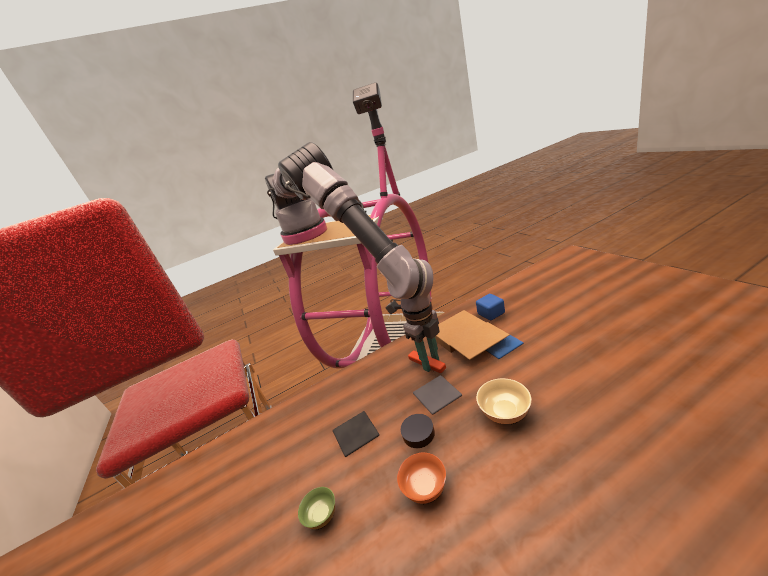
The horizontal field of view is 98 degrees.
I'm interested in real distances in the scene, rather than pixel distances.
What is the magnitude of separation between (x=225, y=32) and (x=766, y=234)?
667.9 cm

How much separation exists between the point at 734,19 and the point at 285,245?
4.874 metres

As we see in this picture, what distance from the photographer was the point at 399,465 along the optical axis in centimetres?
65.0

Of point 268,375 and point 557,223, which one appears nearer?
point 268,375

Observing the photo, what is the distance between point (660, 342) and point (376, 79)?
6.868 metres

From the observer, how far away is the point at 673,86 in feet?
12.606

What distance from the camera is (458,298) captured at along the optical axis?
251.2 centimetres

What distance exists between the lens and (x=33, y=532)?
4.846 ft

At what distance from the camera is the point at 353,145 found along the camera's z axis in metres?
6.457

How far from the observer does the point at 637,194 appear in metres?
3.282

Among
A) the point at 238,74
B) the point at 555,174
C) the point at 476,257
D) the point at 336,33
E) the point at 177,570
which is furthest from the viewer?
the point at 336,33

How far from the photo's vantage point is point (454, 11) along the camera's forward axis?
6524 millimetres

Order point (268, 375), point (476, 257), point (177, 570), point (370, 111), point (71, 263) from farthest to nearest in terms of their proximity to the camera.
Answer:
1. point (476, 257)
2. point (268, 375)
3. point (370, 111)
4. point (71, 263)
5. point (177, 570)

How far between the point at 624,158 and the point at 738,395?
16.038ft

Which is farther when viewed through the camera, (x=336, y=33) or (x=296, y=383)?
(x=336, y=33)

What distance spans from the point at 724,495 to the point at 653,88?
5.198 metres

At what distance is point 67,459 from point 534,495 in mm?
2438

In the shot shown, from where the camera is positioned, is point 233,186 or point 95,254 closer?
point 95,254

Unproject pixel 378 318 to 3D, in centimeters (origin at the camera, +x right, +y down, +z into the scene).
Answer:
(-2.0, 11.2, 123.3)

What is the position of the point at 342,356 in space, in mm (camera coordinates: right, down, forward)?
(-280, 461, 2268)

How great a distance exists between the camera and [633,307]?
0.856 m

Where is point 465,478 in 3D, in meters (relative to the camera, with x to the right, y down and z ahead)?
(0.144, 0.337, 0.595)

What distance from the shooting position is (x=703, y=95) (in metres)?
3.657
